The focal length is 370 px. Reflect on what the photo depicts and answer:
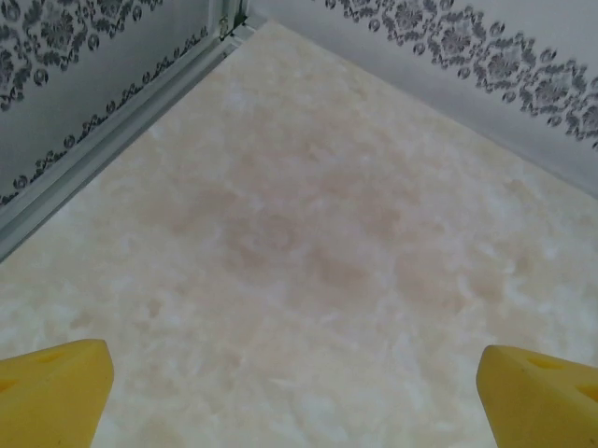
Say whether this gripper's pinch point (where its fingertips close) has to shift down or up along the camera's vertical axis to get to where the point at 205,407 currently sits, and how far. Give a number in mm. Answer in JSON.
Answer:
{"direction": "down", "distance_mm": 88}

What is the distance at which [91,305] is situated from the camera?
261 millimetres

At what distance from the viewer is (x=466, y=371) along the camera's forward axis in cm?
30.1

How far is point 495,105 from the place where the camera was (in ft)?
1.444

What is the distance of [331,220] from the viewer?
34.1 cm

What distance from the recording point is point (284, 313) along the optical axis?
0.290 m

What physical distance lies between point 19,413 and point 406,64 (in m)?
0.486

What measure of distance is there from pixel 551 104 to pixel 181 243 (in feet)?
1.408

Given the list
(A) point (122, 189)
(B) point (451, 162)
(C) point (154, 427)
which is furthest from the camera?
(B) point (451, 162)

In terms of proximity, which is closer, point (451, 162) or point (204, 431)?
point (204, 431)

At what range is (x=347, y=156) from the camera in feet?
1.259

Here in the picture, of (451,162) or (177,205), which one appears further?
(451,162)

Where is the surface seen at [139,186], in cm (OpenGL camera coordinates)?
(-13.1, 3.5, -31.4)

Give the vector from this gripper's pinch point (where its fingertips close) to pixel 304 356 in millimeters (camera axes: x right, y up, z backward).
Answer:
(8, -63, -184)

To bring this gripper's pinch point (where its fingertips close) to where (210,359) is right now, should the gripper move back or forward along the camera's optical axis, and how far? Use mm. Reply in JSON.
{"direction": "forward", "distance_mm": 168}

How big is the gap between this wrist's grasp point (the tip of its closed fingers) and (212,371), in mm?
187

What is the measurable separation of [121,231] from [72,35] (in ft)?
0.555

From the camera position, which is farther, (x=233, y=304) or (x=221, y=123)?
(x=221, y=123)

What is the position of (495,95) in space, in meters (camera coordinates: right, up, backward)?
(0.241, 0.156, -0.432)

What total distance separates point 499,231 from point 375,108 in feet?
0.629

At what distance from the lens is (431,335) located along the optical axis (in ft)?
1.013

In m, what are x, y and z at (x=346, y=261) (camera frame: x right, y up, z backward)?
(0.047, -0.031, -0.324)

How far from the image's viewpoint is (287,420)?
0.254 m

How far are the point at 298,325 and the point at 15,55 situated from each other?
0.291m

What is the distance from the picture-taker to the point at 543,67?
1.281 feet

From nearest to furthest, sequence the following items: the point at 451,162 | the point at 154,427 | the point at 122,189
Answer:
the point at 154,427 < the point at 122,189 < the point at 451,162

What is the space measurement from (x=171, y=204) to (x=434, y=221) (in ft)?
0.829
